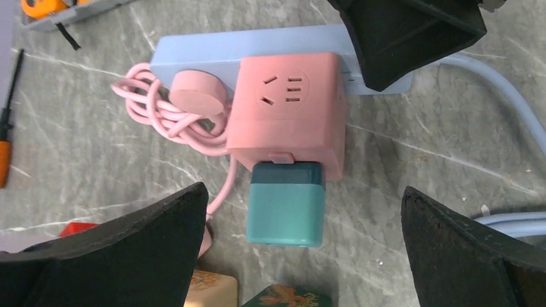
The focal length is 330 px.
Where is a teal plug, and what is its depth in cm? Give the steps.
Position in the image: (286, 204)
Endpoints: (284, 246), (287, 164)
Apparent size = sqrt((287 - 284)^2 + (246 - 164)^2) = 82 px
Physical size: about 4.4 cm
Distance = focal length * physical size / apparent size = 330 * 4.4 / 82 = 17.7 cm
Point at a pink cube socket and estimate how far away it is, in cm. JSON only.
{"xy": [289, 113], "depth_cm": 17.4}
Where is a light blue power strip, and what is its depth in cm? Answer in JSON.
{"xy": [198, 49], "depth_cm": 21.2}
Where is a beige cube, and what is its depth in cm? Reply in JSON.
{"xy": [210, 302], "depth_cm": 24.6}
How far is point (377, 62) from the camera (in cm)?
18.3
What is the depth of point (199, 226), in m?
0.137
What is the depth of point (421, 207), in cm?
12.0
